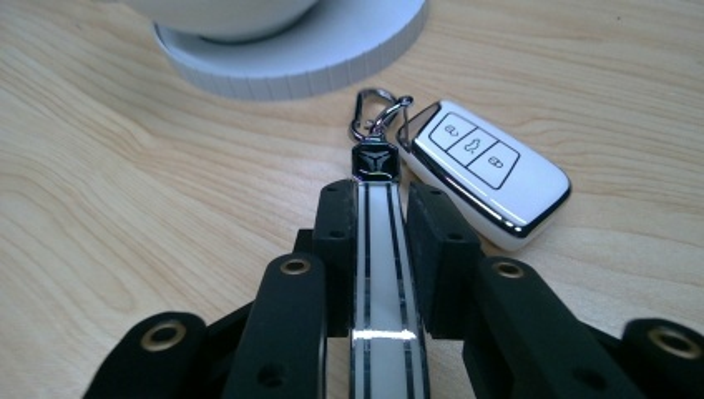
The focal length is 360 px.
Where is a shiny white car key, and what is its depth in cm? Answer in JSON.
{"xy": [507, 187], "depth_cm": 13.0}
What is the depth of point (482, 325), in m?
0.07
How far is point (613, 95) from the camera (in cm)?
17.0
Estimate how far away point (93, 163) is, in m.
0.17
